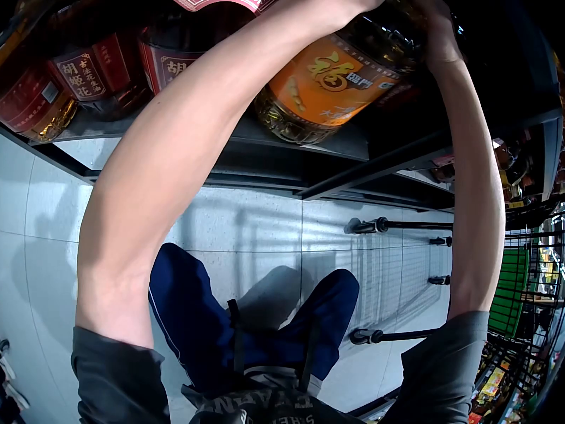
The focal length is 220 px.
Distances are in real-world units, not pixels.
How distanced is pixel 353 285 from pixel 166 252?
1.677 feet

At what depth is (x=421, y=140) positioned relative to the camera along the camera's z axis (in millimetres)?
310

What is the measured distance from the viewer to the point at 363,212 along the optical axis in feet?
3.097

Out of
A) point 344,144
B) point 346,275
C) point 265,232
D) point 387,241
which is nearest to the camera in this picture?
point 344,144

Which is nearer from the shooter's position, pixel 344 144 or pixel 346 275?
pixel 344 144

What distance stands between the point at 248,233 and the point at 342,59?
64.4cm

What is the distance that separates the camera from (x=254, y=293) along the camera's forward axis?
726 mm

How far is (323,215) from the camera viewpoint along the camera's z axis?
86.3cm

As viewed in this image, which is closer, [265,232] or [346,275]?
[346,275]

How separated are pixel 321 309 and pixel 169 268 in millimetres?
398

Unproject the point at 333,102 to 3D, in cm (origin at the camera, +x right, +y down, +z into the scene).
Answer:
(6.4, -13.2, 23.3)

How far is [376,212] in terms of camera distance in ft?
3.241

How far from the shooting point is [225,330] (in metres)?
0.430

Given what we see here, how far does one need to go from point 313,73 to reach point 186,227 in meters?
0.620

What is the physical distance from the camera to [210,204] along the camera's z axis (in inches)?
27.91

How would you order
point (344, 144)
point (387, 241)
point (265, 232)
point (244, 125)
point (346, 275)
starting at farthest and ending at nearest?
point (387, 241) > point (265, 232) > point (346, 275) > point (344, 144) > point (244, 125)

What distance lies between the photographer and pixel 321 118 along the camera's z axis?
0.261 m

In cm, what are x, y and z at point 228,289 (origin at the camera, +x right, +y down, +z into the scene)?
(-18.2, 26.5, 69.3)

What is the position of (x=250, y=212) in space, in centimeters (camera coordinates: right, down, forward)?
(-11.2, 0.1, 75.2)

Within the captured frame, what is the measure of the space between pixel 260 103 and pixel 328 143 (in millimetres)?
149

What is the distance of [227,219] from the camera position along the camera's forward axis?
72.2cm

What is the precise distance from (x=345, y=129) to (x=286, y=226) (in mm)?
468

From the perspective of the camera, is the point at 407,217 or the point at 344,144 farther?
the point at 407,217
